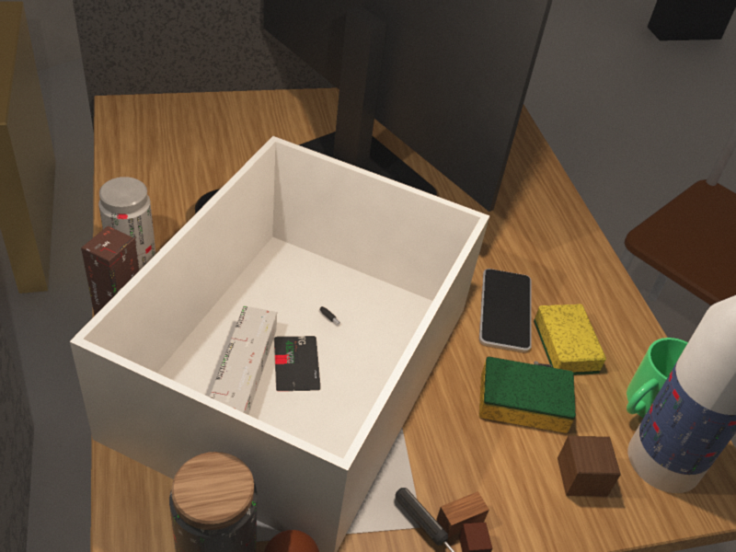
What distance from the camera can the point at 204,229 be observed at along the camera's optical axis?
0.957m

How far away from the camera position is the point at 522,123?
1.450 metres

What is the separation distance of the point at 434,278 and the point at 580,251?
0.885ft

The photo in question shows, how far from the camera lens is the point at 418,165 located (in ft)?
4.371

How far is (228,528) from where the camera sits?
2.389 feet

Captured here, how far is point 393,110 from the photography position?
114.2 centimetres

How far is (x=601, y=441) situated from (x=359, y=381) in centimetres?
29.2

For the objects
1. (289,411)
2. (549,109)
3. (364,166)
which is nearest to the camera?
(289,411)

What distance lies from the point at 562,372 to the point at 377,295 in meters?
0.266

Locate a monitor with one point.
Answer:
(419, 80)

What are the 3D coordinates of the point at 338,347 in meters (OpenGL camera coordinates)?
(-0.038, -0.091, -1.040)

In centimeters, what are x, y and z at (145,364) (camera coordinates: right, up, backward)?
(-25.7, -10.3, -94.5)

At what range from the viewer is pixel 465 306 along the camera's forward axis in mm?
1118

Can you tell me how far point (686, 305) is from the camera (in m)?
2.535

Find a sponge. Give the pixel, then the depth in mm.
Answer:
(527, 395), 976 mm

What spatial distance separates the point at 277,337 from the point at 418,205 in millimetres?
244

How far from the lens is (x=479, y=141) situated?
102.4 cm

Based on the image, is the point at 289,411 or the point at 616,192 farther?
the point at 616,192
